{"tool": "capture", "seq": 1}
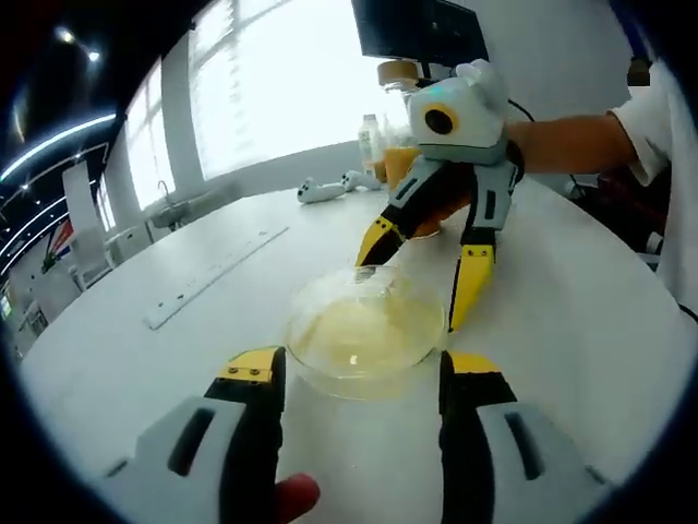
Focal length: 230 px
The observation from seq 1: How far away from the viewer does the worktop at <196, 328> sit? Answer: Along the camera's viewing axis, the worktop at <196, 328> is 182 mm out.
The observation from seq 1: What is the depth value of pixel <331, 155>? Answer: The camera sees pixel <331, 155> at a depth of 1233 mm.
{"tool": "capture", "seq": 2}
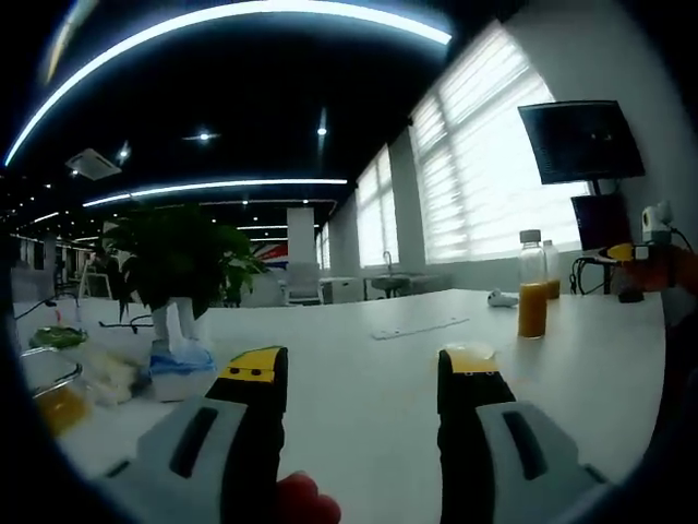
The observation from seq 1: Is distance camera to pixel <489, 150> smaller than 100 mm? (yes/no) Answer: no
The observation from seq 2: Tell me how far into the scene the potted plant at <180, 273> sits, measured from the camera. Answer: The estimated depth of the potted plant at <180, 273> from the camera is 308 mm.
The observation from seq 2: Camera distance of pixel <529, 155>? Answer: The photo places pixel <529, 155> at a depth of 1100 mm.
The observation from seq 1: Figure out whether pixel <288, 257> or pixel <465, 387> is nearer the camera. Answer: Looking at pixel <465, 387> and pixel <288, 257>, the camera sits closer to pixel <465, 387>.
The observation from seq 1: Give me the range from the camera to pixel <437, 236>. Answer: The range from the camera to pixel <437, 236> is 278 mm.
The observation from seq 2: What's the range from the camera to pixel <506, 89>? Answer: The camera is separated from pixel <506, 89> by 1116 mm.
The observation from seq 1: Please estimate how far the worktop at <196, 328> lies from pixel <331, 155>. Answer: distance from the worktop at <196, 328> to pixel <331, 155> is roughly 1225 mm
